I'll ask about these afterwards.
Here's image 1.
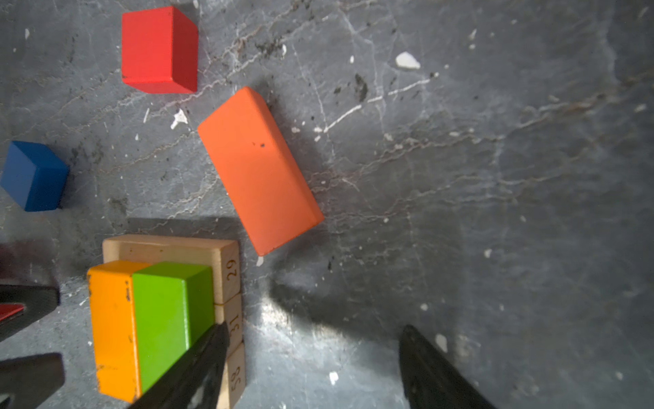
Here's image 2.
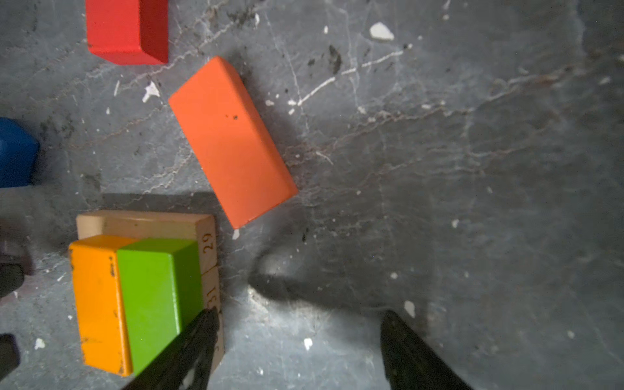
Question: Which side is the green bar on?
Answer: Left

